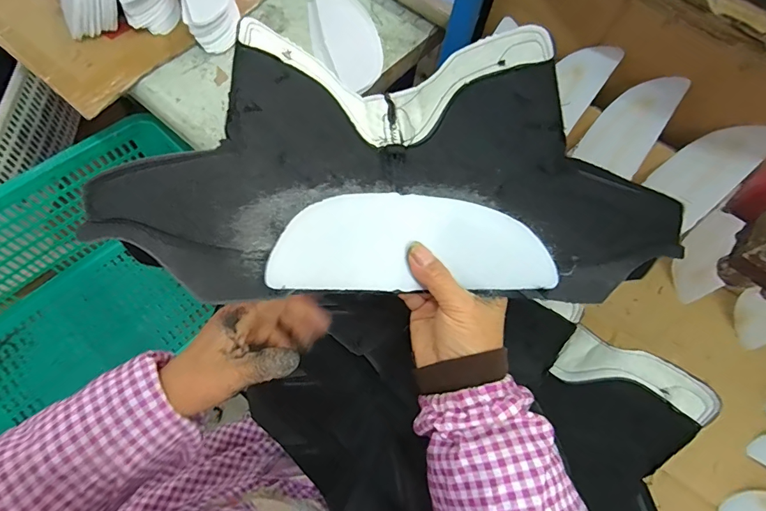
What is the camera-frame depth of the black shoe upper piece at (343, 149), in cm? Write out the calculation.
Opposite edges: (83, 207), (683, 207)
Real span across the line of sight ≈ 42.7 cm
Apparent span = 683 - 83 = 600 px
Focal length ≈ 420 px
Distance = focal length · real span / apparent span = 420 · 42.7 / 600 = 29.9 cm
